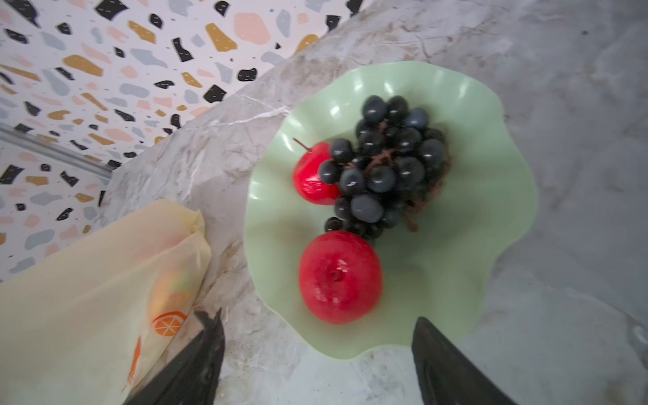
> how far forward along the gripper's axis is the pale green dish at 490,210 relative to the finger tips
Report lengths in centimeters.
6.8 cm
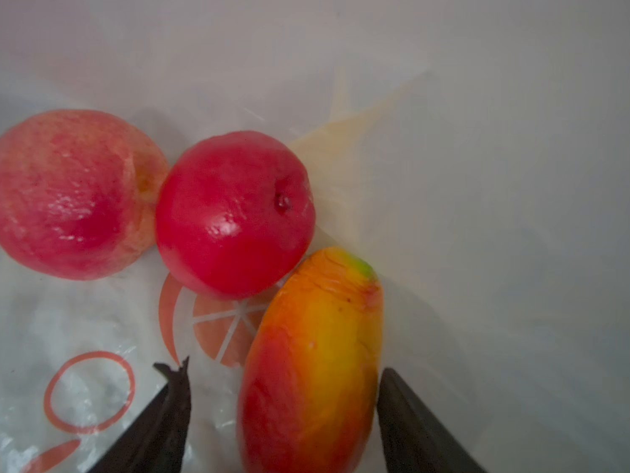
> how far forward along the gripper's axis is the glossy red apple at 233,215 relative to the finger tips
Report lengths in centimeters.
2.3 cm
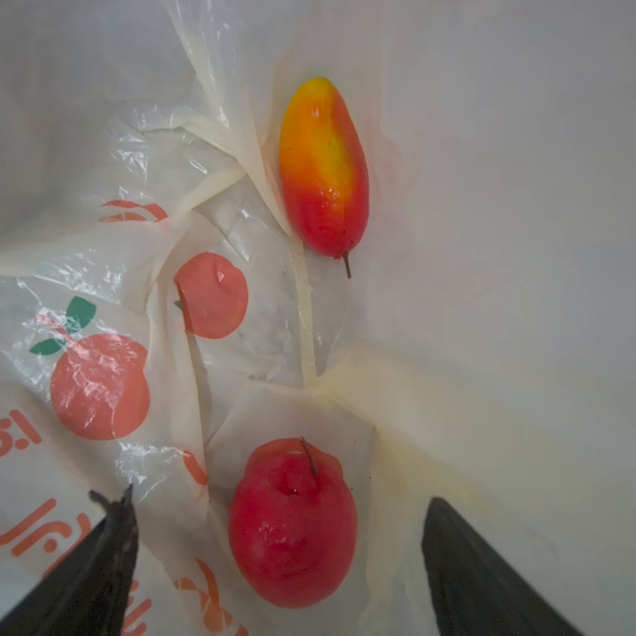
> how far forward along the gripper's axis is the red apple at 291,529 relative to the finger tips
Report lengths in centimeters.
4.3 cm
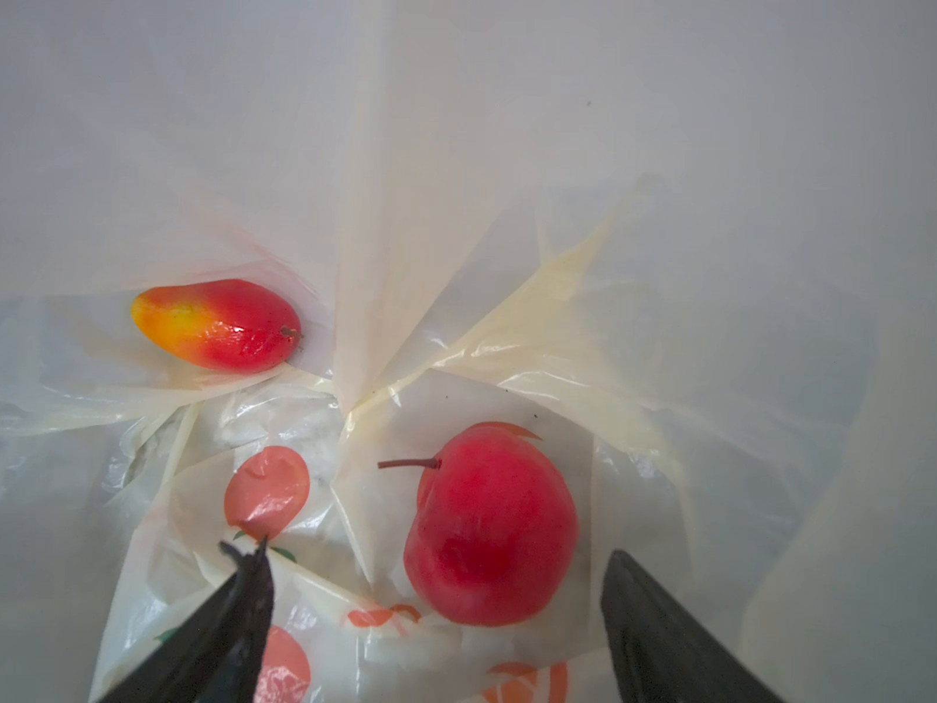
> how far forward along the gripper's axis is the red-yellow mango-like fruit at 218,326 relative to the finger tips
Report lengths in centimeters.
10.5 cm
